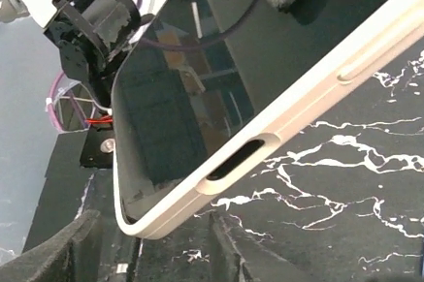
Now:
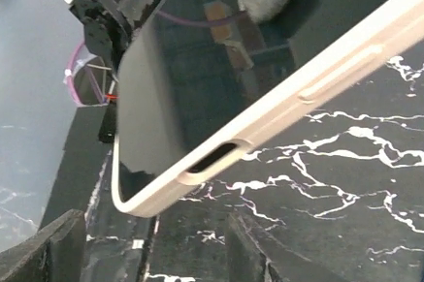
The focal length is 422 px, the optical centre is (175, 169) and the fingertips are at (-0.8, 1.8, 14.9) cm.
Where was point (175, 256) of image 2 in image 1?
[160, 278]
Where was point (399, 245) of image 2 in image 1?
[391, 252]
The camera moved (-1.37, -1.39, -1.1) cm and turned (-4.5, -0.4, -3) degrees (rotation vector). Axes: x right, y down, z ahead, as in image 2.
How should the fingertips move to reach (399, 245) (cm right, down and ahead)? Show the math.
Same point in image 1: (391, 252)
Lens distortion: small
With the camera's turn undone = (391, 252) rotated by (4.5, 0.4, 3) degrees = (388, 229)
Disparity in y = 229 - 245 = -16 px
Pixels from centre = 229 - 169 = 60 px
Depth = (focal length * move down - pixels from centre * move ahead) / disparity = (422 * (-1.39) - 60 * (-1.1)) / (-16) = (-586.58 - (-66)) / (-16) = -520.58 / (-16) = 32.5 cm
Right of the camera: about 17.4 cm
Down from the camera: about 6.0 cm
Offset = (right, down, depth) - fingertips = (17.4, 6.0, 32.5) - (-0.8, 1.8, 14.9) = (18.2, 4.2, 17.6) cm
Between the fingers? no
